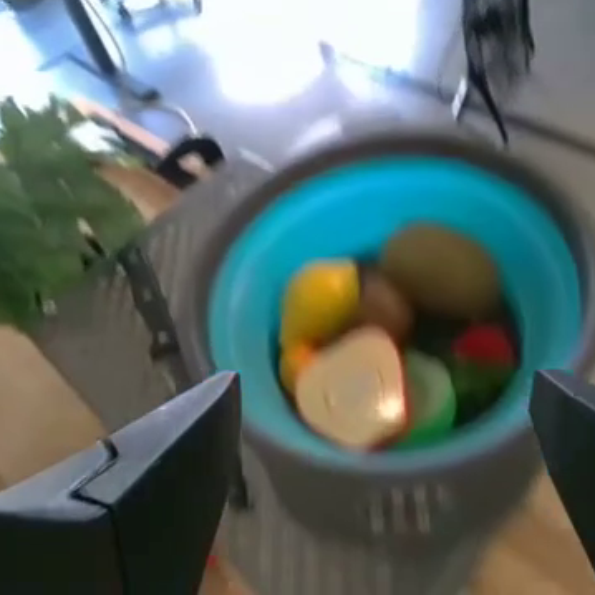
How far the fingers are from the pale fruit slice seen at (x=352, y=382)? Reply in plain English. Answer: The pale fruit slice seen at (x=352, y=382) lies roughly 14cm from the fingertips.
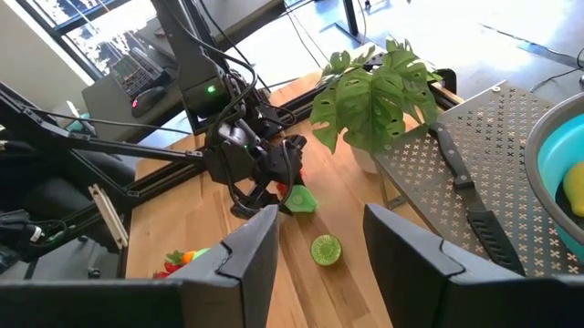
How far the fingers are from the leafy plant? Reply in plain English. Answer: The leafy plant lies roughly 30cm from the fingertips.
